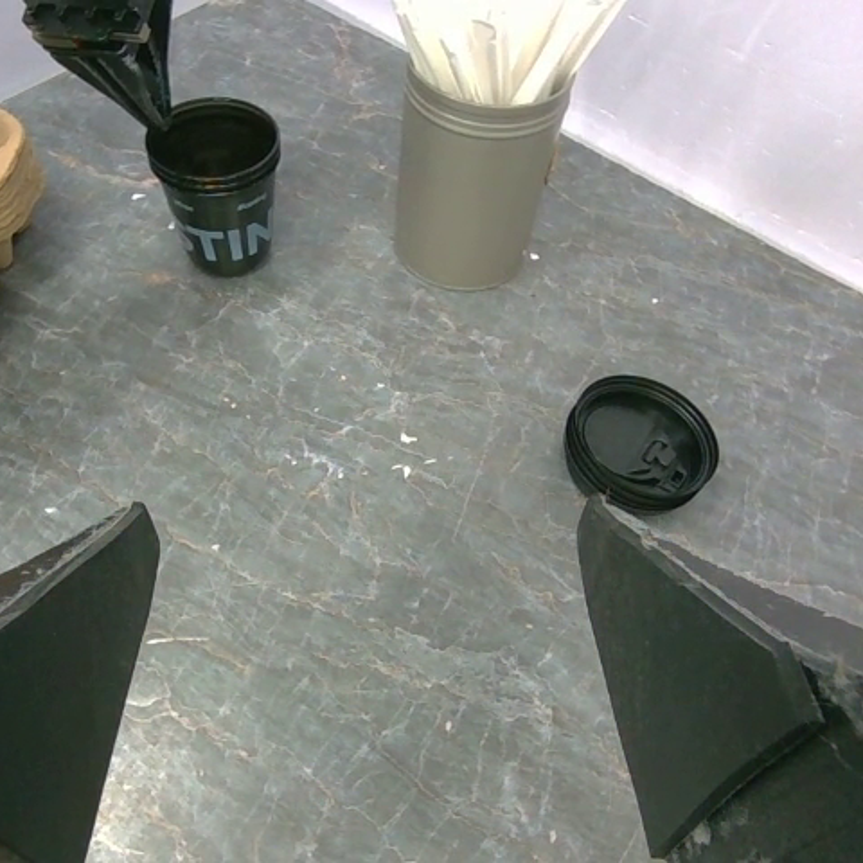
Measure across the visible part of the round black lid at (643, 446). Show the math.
Physical size ≈ 9.5 cm
Endpoints: (567, 417), (714, 474)
Apparent size = √((714 − 567)² + (474 − 417)²) = 158 px
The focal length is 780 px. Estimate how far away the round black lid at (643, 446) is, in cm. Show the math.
Depth = focal length × physical size / apparent size = 780 × 9.5 / 158 = 46.9 cm
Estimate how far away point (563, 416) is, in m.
0.530
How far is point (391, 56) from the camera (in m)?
0.761
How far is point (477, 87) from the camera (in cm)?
45.4
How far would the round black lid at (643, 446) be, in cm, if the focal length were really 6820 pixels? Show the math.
Depth = focal length × physical size / apparent size = 6820 × 9.5 / 158 = 410.1 cm
